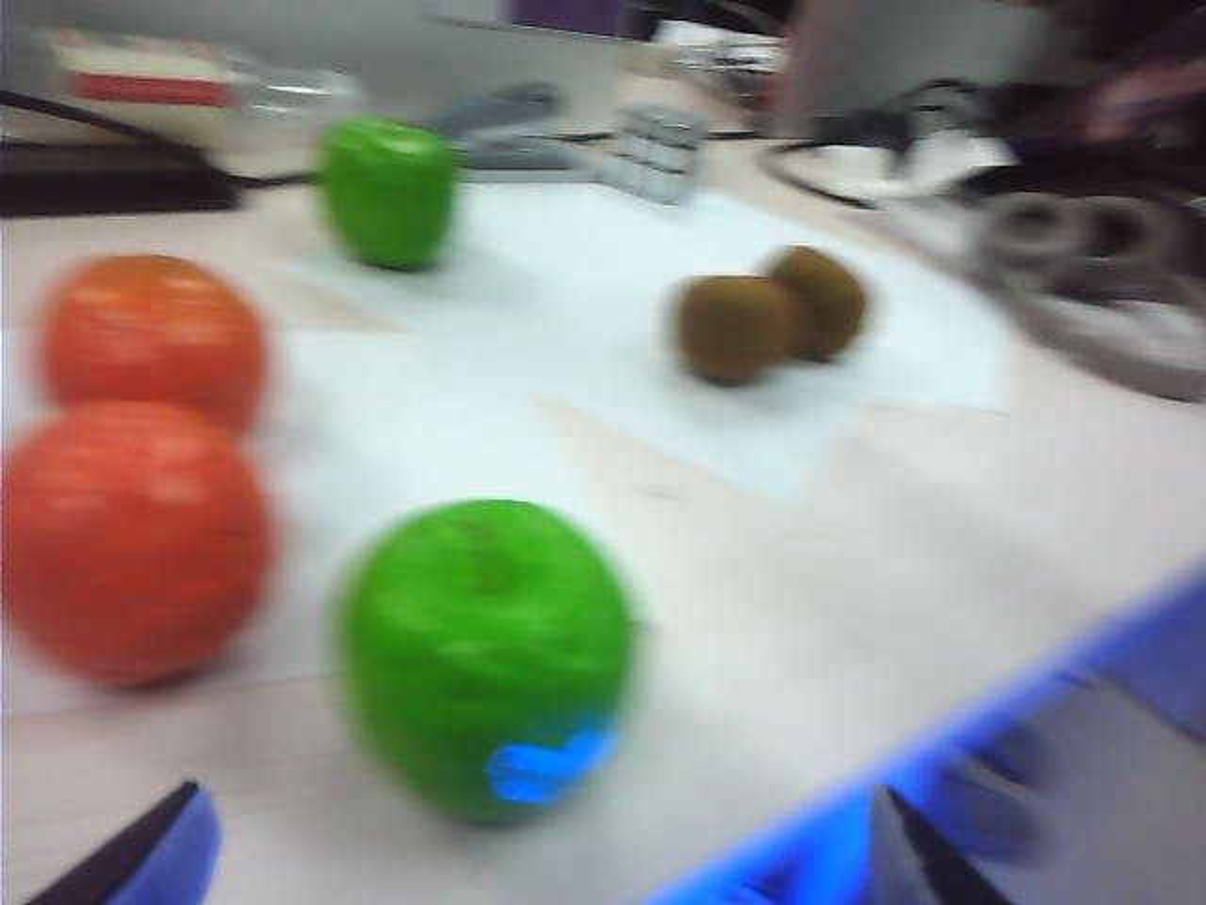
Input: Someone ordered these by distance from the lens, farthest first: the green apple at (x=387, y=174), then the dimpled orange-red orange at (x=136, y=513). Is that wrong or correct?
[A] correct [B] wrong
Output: A
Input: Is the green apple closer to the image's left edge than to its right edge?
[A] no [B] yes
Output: B
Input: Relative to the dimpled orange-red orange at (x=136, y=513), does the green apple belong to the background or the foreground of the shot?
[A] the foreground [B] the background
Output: B
